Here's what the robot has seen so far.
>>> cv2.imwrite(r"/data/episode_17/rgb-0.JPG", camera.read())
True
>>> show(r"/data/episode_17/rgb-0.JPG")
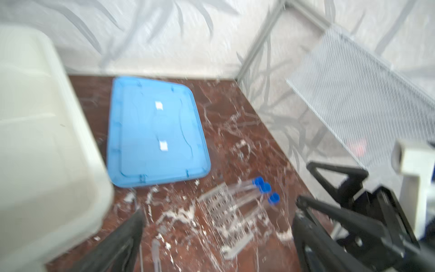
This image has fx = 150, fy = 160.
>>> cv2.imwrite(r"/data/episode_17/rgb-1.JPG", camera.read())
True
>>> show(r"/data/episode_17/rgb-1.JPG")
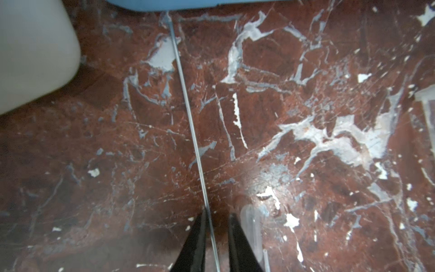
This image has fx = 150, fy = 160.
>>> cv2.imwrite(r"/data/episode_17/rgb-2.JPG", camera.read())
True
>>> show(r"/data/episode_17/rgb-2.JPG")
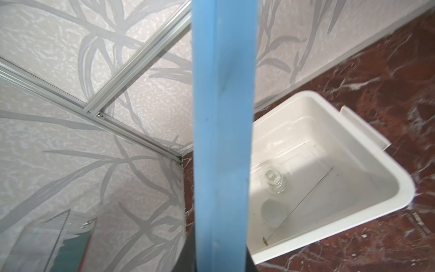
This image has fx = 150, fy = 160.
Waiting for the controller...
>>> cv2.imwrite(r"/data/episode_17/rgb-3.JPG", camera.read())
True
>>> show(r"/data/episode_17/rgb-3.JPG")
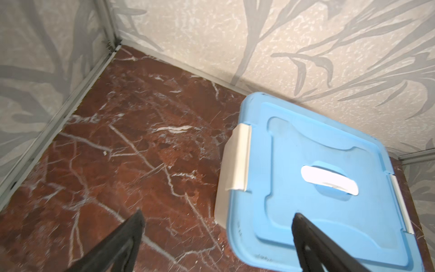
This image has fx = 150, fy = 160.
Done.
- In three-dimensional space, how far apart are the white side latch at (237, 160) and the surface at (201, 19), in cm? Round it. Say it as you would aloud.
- thirty-six centimetres
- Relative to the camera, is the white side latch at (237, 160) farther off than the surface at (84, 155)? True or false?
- false
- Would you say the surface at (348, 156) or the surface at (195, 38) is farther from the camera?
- the surface at (195, 38)
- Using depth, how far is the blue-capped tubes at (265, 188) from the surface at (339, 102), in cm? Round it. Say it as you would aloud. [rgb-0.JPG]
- thirty-four centimetres
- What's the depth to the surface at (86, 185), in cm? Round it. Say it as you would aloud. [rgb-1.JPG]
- nine centimetres
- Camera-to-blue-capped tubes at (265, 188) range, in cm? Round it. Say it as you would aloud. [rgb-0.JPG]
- forty-nine centimetres
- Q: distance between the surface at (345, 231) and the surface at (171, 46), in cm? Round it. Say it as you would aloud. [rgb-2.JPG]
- fifty-nine centimetres
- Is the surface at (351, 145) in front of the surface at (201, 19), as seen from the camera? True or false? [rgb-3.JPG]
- true
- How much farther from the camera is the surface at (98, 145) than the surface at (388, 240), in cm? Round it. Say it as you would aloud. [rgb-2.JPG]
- twenty centimetres
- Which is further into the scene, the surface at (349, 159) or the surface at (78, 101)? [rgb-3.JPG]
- the surface at (78, 101)
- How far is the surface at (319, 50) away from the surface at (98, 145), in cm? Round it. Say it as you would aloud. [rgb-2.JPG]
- seventy-seven centimetres
